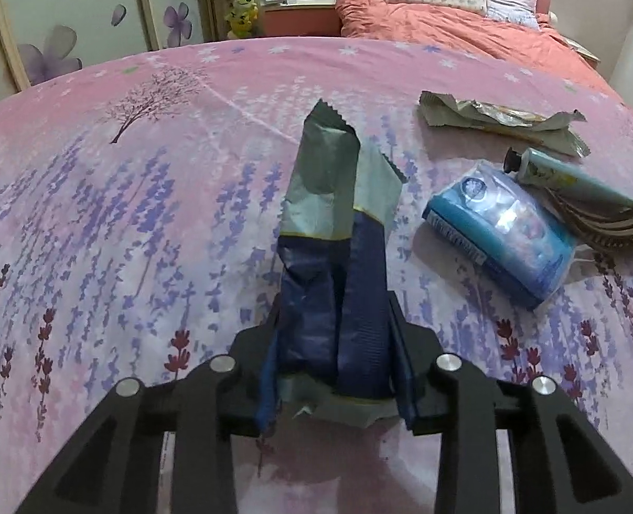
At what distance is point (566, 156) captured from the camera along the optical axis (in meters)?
0.196

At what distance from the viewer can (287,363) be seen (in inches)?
3.64

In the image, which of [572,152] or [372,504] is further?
[572,152]

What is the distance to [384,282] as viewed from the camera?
0.099m

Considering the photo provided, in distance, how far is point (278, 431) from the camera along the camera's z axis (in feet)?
0.350

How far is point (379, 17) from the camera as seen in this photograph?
3.689 feet

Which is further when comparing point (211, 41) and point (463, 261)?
point (211, 41)

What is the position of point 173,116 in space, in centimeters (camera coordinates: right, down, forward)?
(-11.7, -11.0, 22.5)

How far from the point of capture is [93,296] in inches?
5.39

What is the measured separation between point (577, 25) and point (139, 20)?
306.2cm

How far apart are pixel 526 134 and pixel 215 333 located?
0.247 metres

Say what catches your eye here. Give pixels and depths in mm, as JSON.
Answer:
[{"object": "tissue pack", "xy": [501, 230], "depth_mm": 129}, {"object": "snack bag", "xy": [496, 118], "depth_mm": 188}, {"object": "tube", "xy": [569, 180], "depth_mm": 149}]

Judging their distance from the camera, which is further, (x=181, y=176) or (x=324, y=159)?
(x=181, y=176)

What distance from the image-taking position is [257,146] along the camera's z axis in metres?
0.197

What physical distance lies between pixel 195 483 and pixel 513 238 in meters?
0.145

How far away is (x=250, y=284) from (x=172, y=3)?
1803 millimetres

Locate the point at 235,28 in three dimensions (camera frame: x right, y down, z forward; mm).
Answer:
(-549, -1434, 1637)

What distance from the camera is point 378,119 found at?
213 millimetres
